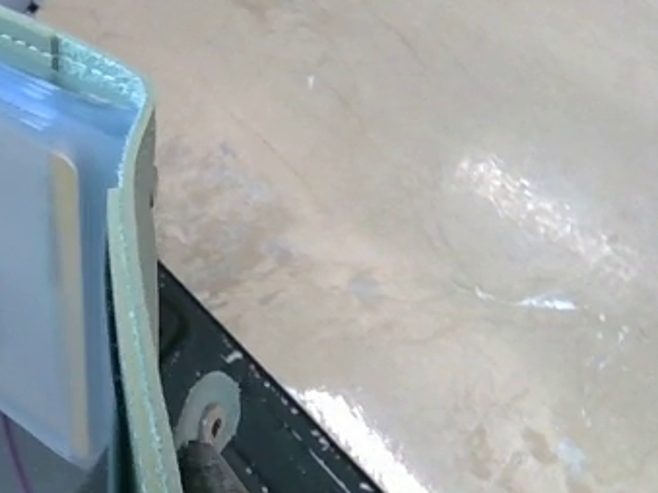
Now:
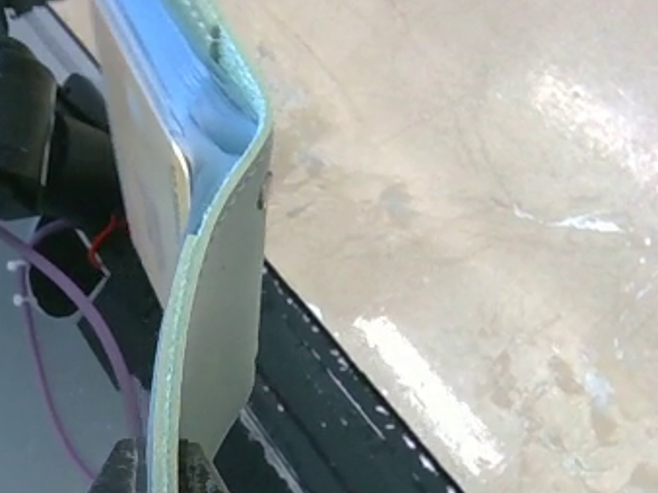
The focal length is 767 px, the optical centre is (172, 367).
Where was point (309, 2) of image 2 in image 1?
[267, 104]
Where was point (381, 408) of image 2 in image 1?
[365, 485]
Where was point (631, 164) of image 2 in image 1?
[580, 247]
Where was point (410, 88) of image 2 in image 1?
[369, 181]
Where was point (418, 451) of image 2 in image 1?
out of view
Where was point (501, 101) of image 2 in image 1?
[456, 193]
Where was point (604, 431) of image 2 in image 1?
out of view
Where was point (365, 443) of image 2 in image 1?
out of view
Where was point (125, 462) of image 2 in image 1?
on the gripper
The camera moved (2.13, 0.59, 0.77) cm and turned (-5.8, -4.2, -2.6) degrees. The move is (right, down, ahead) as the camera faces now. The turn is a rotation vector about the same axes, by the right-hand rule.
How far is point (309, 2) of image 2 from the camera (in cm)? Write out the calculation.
Same point in image 1: (267, 104)
Lens distortion: small
With the camera's turn undone = (267, 104) rotated by (5.8, 4.2, 2.6) degrees = (344, 16)
Shift in x = 344 − 309 = 35 px
Pixels from centre = 344 − 172 = 172 px
Depth = (focal length × move right − pixels from centre × move ahead) / shift = (767 × 2.13 − 172 × 0.77) / 35 = (1633.71 − 132.44) / 35 = 1501.27 / 35 = 42.9 cm
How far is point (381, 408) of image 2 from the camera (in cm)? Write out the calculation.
Same point in image 1: (365, 485)
Lens distortion: small
With the camera's turn undone = (365, 485) rotated by (5.8, 4.2, 2.6) degrees = (420, 418)
Shift in x = 420 − 381 = 39 px
Pixels from centre = 420 − 172 = 248 px
Depth = (focal length × move right − pixels from centre × move ahead) / shift = (767 × 2.13 − 248 × 0.77) / 39 = (1633.71 − 190.96) / 39 = 1442.75 / 39 = 37.0 cm
